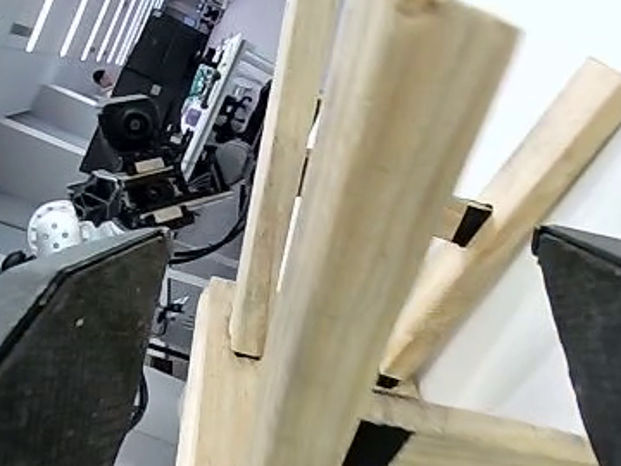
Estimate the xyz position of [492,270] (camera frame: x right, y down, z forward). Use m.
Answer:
(0.110, 0.022, 0.309)

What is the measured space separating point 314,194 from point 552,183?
246 millimetres

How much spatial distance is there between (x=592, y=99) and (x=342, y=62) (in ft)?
0.803

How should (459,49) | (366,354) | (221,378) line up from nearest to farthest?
1. (459,49)
2. (366,354)
3. (221,378)

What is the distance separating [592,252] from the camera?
79 millimetres

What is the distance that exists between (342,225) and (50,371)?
1.54 inches

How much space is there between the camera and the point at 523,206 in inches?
11.20

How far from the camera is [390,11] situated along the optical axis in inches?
2.17

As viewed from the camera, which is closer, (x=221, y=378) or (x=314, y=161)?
(x=314, y=161)

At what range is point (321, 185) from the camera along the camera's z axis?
0.067m

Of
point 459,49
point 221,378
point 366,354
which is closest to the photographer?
point 459,49

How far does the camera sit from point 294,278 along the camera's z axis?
2.97 inches

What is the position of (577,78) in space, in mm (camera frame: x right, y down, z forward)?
(145, -84, 271)

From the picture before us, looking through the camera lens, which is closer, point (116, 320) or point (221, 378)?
point (116, 320)

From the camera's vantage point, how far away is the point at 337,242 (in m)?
0.068

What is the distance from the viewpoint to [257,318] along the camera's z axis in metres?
0.223

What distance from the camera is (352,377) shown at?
78mm

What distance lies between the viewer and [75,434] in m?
0.071

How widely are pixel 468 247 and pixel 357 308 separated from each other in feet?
0.839

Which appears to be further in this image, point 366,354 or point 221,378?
point 221,378

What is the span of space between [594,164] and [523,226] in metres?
0.051

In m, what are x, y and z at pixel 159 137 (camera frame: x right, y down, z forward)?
(-0.111, -0.071, 0.396)
